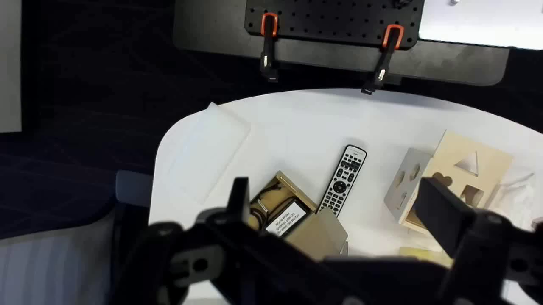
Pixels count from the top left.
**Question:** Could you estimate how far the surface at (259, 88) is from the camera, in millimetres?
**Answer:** about 1541 millimetres

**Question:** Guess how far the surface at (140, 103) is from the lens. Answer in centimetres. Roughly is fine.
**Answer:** about 165 centimetres

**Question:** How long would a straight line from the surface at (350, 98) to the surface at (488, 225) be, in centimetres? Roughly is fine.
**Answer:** about 63 centimetres

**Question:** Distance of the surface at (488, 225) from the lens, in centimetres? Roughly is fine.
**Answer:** about 11 centimetres

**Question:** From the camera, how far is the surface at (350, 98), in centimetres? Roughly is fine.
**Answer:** about 71 centimetres

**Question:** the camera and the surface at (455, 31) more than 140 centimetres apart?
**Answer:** nope

